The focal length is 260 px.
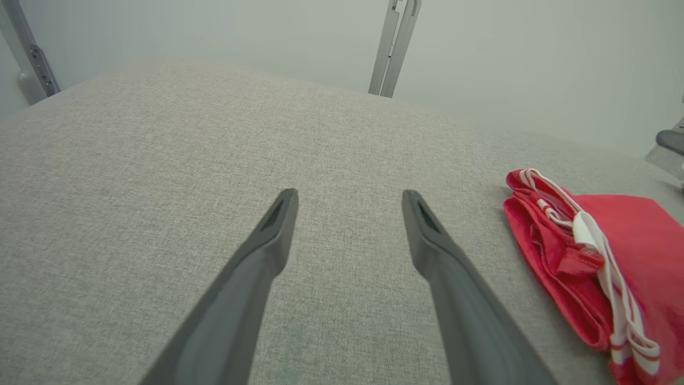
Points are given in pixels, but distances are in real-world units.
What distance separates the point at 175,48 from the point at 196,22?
4.11 inches

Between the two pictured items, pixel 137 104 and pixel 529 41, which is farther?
pixel 529 41

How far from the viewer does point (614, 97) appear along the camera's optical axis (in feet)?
2.441

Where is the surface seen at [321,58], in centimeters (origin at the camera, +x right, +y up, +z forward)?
(-5.6, 35.3, 73.0)

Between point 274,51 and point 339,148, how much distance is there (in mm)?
582

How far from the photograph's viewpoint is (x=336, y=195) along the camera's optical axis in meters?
0.232

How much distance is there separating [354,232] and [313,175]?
71 mm

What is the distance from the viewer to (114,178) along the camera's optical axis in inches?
8.19

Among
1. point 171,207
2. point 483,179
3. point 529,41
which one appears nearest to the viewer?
point 171,207

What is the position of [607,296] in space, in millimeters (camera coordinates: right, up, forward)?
(188, -80, 172)

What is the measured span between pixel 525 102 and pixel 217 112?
0.864 metres

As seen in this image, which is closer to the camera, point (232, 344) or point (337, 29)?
point (232, 344)

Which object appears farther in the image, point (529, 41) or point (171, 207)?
point (529, 41)

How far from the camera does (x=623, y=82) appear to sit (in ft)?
2.344

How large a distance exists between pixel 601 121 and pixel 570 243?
0.923m

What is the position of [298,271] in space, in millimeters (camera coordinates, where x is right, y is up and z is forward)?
(-29, -61, 179)

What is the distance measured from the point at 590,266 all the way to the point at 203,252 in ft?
0.907

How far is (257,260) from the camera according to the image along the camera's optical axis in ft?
0.247

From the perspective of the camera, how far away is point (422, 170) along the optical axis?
280 mm

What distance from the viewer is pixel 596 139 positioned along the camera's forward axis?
833mm

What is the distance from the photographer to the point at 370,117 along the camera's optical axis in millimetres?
358

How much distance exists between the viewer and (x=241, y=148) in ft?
0.849

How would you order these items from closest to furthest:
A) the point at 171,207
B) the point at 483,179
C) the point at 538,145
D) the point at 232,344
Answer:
the point at 232,344 < the point at 171,207 < the point at 483,179 < the point at 538,145
